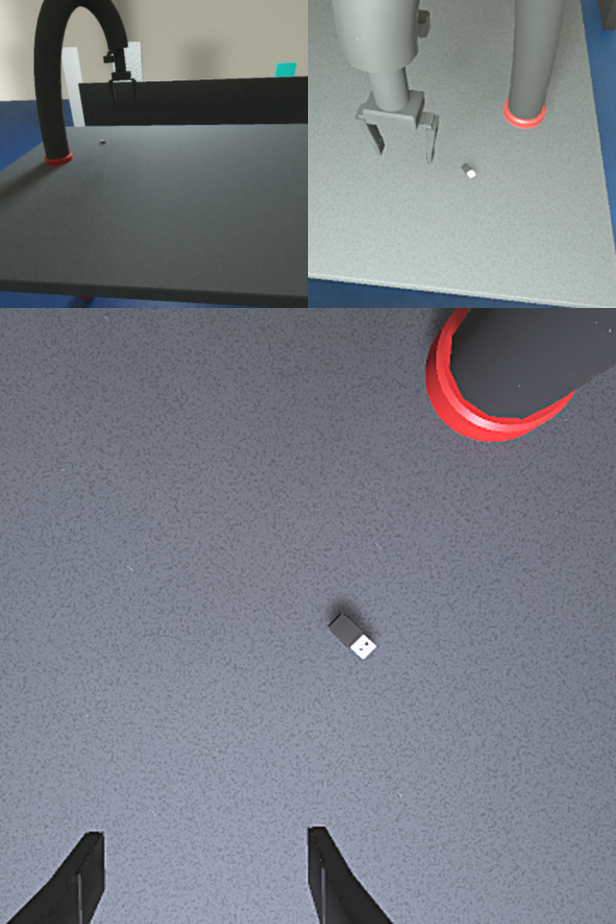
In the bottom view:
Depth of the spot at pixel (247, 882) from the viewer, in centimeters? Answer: 29.9 centimeters or so.
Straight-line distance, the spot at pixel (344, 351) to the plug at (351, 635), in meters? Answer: I'd say 0.188 meters.
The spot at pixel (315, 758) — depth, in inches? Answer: 12.0 inches, roughly.
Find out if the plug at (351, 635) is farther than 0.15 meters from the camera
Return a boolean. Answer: True
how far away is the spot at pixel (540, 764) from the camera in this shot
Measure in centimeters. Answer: Roughly 32.9 centimeters.
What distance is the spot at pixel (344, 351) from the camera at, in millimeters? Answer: About 303 millimeters.
